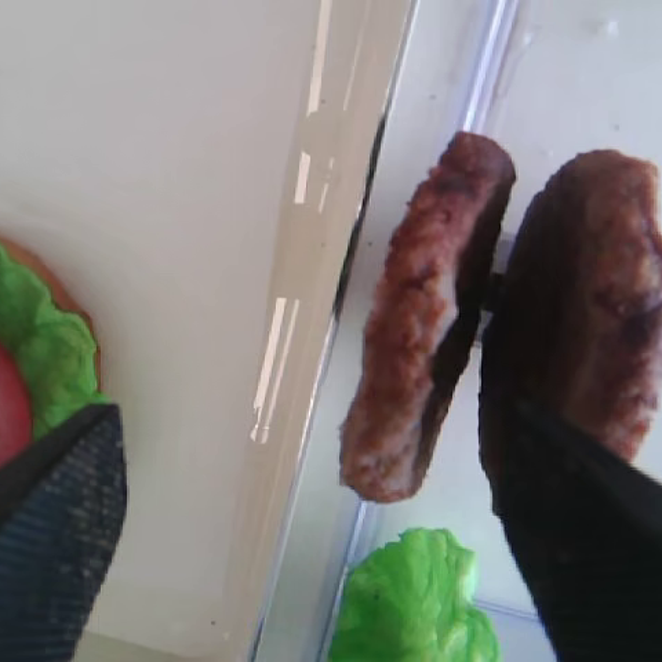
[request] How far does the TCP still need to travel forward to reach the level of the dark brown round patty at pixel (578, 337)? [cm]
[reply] about 1.1 cm
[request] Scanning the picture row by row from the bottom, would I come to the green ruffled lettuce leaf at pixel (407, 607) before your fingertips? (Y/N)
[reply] Y
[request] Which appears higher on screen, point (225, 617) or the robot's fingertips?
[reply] the robot's fingertips
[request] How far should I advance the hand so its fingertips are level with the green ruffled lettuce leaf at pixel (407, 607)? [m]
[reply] about 0.066 m
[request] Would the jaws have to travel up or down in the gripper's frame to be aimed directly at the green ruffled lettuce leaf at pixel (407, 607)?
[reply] down
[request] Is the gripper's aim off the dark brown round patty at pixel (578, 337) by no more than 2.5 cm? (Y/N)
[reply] N
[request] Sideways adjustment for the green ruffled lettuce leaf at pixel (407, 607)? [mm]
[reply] 32 mm to the right
